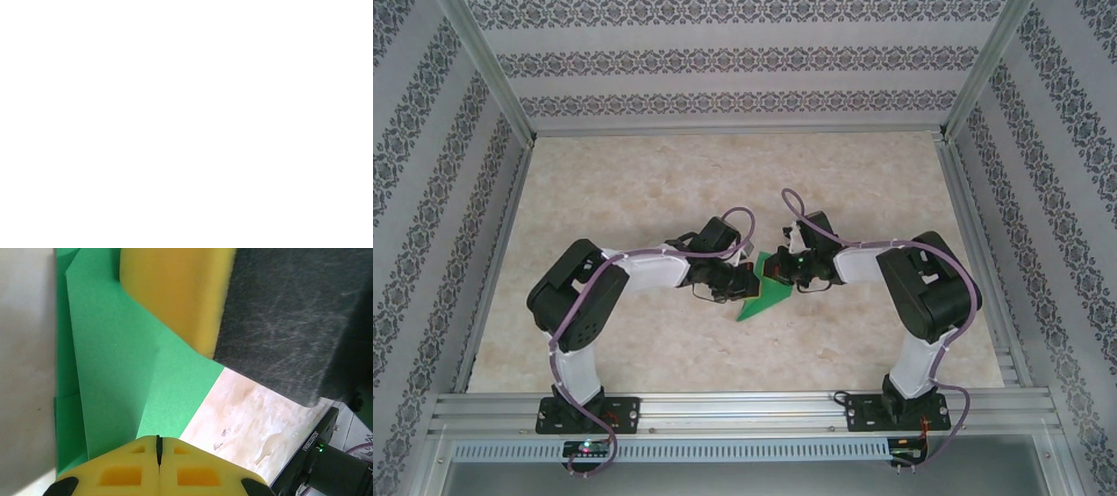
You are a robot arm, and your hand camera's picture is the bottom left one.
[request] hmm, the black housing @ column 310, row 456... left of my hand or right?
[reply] Right, judging by the image.
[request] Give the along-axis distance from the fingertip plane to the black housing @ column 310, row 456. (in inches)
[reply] Something like 7.1 in.
